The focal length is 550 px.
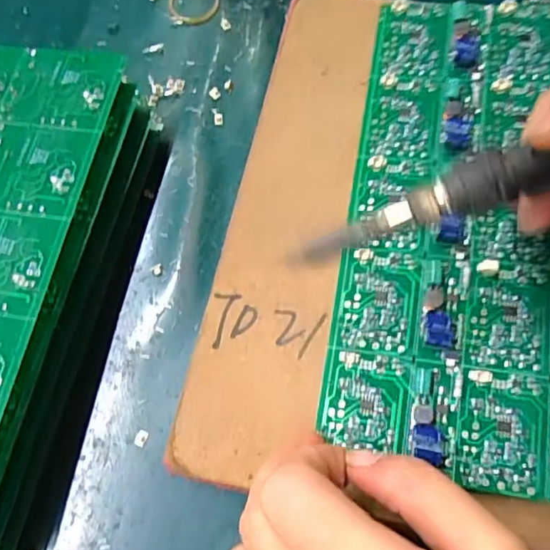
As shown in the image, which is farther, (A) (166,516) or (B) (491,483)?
(A) (166,516)

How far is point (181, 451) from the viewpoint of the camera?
0.218 metres

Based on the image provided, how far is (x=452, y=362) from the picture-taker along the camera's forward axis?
0.214m

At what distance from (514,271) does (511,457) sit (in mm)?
73

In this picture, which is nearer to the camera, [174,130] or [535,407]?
[535,407]

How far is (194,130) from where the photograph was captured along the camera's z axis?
29.8cm

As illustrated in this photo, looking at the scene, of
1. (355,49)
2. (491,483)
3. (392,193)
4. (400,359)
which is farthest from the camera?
(355,49)

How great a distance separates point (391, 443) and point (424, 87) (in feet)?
0.539

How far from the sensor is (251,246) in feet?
0.830

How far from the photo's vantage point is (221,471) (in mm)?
214

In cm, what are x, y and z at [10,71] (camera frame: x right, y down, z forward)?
(-12.8, -9.7, 27.1)

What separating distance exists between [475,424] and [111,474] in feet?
0.493

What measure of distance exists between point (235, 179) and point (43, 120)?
0.094 meters

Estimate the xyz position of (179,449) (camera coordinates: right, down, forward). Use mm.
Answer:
(-38, 71, 218)

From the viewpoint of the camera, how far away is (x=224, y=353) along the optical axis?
0.233 m

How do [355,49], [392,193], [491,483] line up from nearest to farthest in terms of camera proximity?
[491,483] → [392,193] → [355,49]

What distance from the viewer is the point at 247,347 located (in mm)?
232

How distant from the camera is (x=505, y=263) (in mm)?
225

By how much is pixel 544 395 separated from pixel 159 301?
169 millimetres

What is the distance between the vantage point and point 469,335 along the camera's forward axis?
217 millimetres

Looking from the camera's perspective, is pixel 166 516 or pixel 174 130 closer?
pixel 166 516

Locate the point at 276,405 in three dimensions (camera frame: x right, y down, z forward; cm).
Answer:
(0.1, 5.5, 22.4)

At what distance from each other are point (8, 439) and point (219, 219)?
136mm
